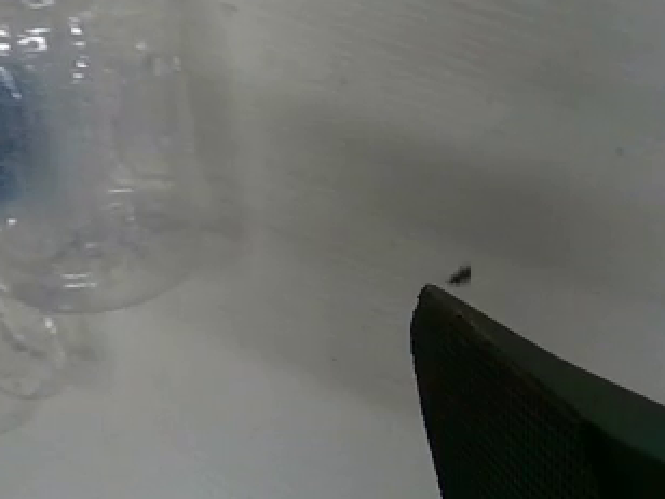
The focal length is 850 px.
Prompt: When you look at this photo, can you tell me which of the two, the surface at column 463, row 394 or the surface at column 14, row 132, is positioned farther away from the camera that took it?
Response: the surface at column 14, row 132

Prompt: Would the surface at column 324, row 255 be farther from the viewpoint than the surface at column 370, row 27? Yes or no?
Response: yes

Prompt: What's the depth to the surface at column 52, row 35?
Response: 26.5 centimeters

Prompt: How much distance lies between the surface at column 443, row 322 and the surface at column 370, row 27, point to point?
Response: 12.6 centimeters

Prompt: Would the surface at column 214, row 96 be farther from the viewpoint than the surface at column 443, row 322? Yes or no?
Response: yes

